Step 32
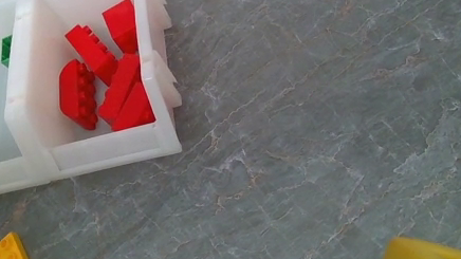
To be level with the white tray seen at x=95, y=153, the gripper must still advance 21.3 cm.
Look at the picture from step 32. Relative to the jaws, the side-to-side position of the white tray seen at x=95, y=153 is 6.3 cm to the left.
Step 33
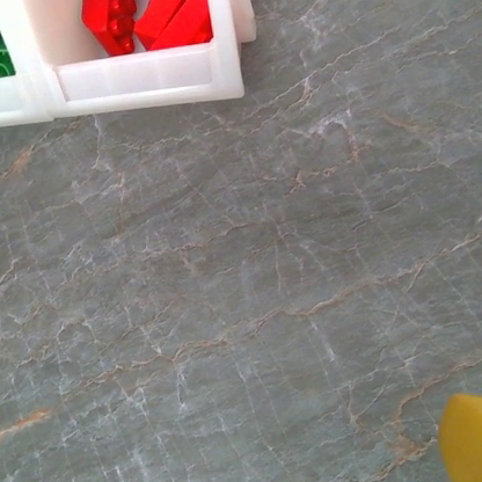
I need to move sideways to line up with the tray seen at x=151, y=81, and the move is 3.4 cm to the left.
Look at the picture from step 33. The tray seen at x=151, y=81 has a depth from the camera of 24.5 cm.
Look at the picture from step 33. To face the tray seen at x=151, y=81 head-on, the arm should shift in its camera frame up.
